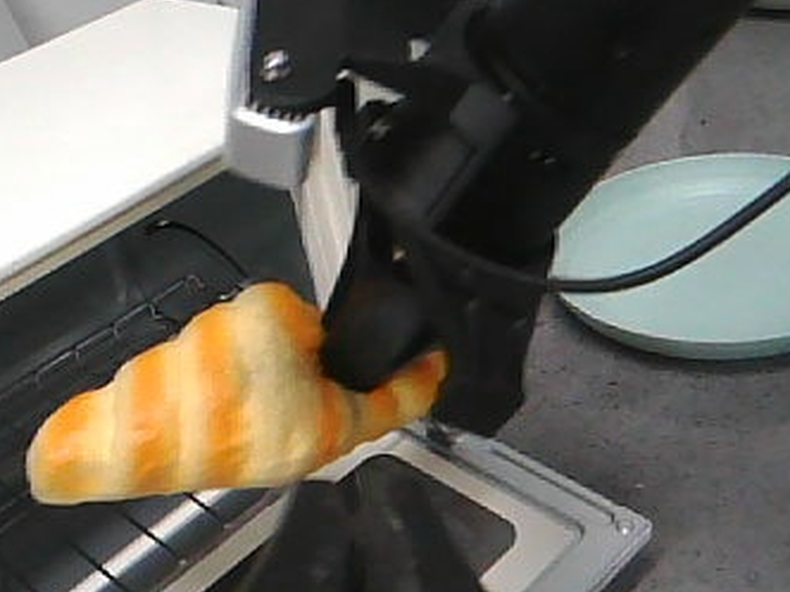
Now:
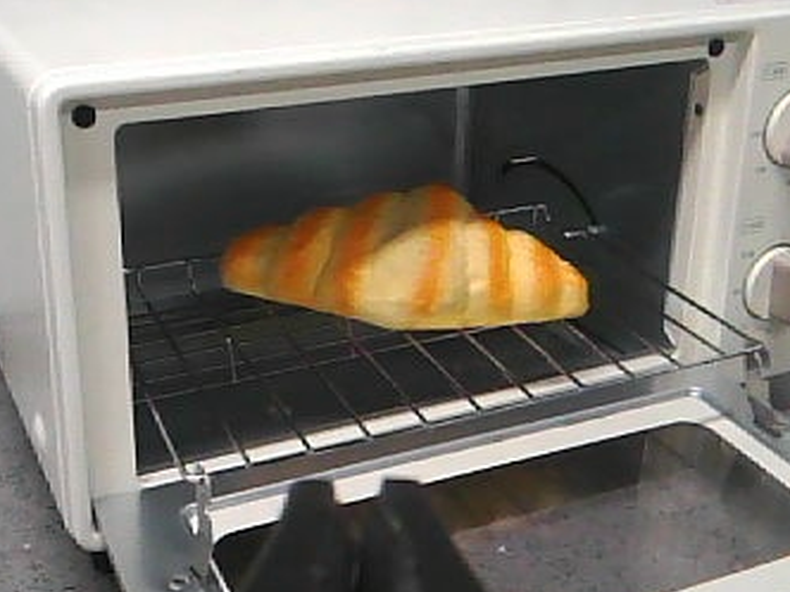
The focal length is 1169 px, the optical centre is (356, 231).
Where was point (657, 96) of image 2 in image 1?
hidden
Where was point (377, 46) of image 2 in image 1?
out of view
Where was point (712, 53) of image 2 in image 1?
hidden
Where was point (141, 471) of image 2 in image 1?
out of view
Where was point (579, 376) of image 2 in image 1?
hidden
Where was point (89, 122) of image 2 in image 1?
out of view
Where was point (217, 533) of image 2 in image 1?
out of view
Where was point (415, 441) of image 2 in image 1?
[136, 584]
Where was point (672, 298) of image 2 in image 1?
hidden
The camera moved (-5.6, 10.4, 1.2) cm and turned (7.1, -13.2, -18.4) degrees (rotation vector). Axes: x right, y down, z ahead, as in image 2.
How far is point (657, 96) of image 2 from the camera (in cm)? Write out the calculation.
Match in image 1: hidden, so can't triangulate
Depth: about 53.0 cm
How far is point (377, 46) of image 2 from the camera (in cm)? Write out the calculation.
Match in image 1: out of view, so can't triangulate
Depth: about 41.5 cm
